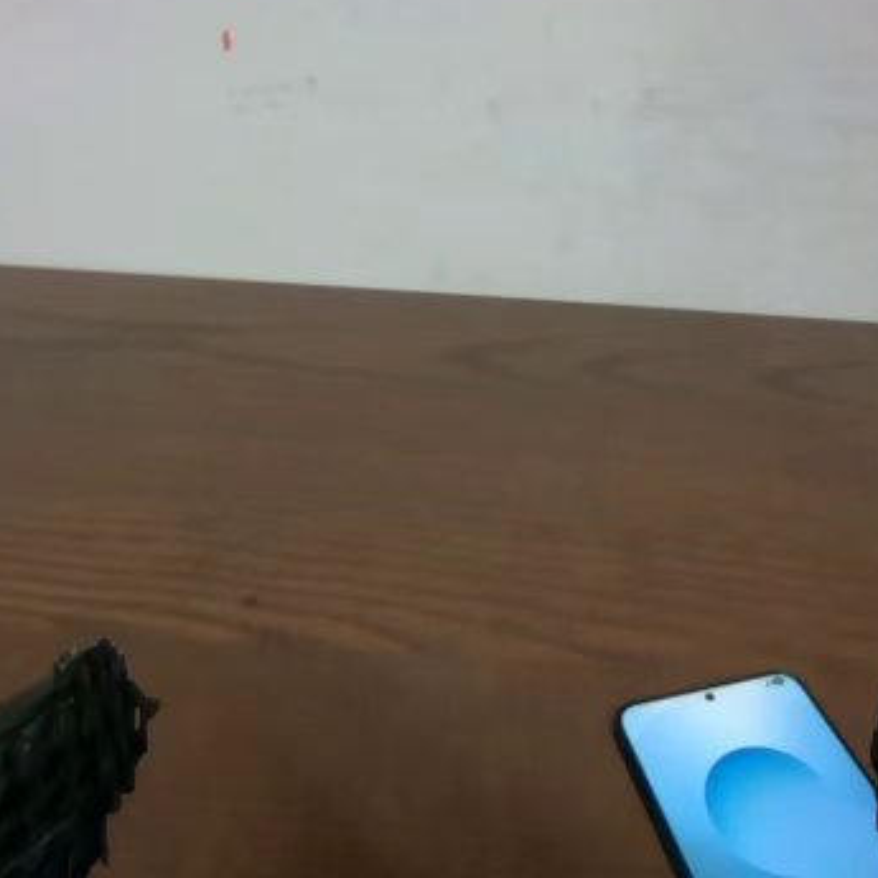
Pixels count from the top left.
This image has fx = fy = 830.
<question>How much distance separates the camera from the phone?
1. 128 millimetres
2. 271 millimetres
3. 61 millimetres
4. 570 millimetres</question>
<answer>2.</answer>
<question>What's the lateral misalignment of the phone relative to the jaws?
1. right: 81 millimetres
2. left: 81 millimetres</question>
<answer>1.</answer>
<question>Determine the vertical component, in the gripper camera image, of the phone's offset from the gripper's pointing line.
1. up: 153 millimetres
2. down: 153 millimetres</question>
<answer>2.</answer>
